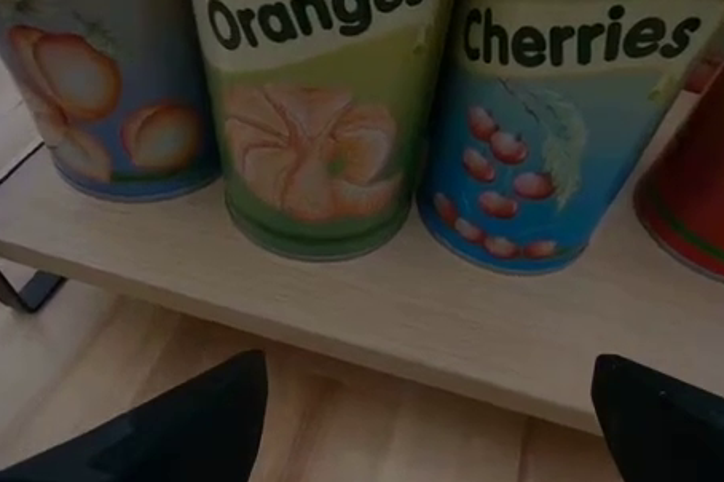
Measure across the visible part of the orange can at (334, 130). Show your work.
Real size ≈ 5.8 cm
Edges: (217, 130), (423, 130)
Size in the image = 423 - 217 = 206 px
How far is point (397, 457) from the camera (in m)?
0.184
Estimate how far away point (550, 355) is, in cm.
16.4
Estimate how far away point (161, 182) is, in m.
0.173
